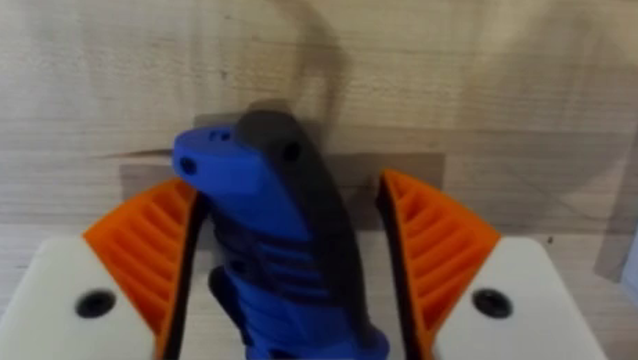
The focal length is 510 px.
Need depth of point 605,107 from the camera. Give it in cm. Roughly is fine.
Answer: 22 centimeters
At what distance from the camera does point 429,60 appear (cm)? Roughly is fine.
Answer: 20 centimeters
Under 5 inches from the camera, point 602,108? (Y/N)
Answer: N
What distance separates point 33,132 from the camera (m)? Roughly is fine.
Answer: 0.19 meters
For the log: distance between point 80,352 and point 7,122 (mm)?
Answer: 121 millimeters
